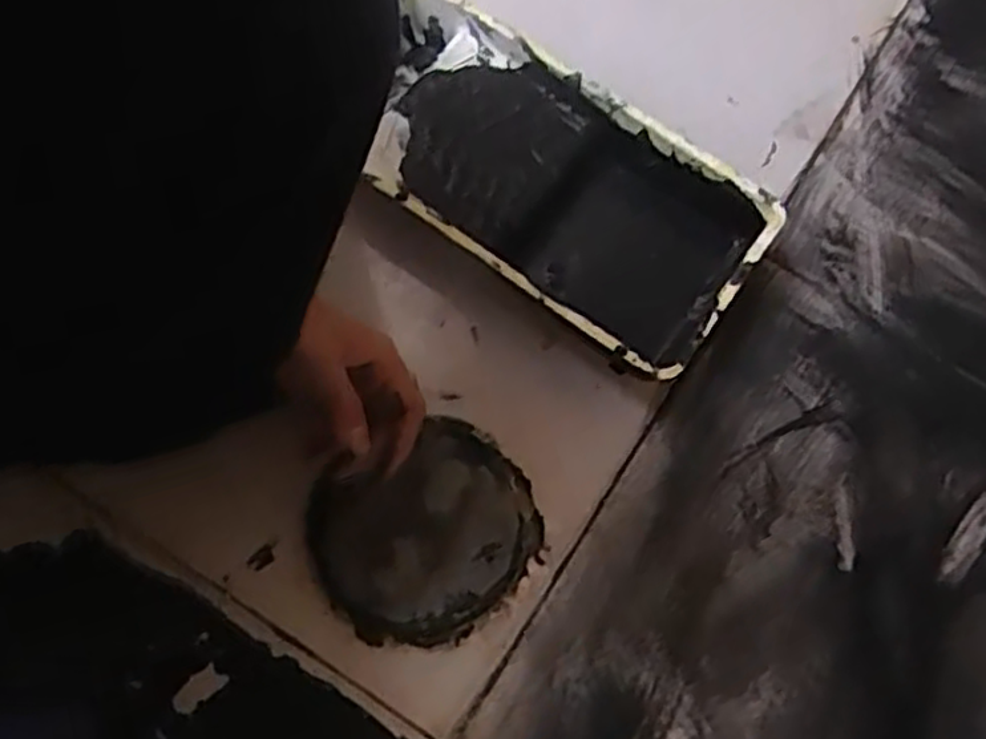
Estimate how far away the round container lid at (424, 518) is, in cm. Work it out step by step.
Edges: (323, 589), (530, 483)
Physical size ≈ 15.4 cm
Size in pixels = √((530 - 323)² + (589 - 483)²) = 233 px
Focal length ≈ 910 px
Depth = focal length × physical size / size in pixels = 910 × 15.4 / 233 = 60.1 cm
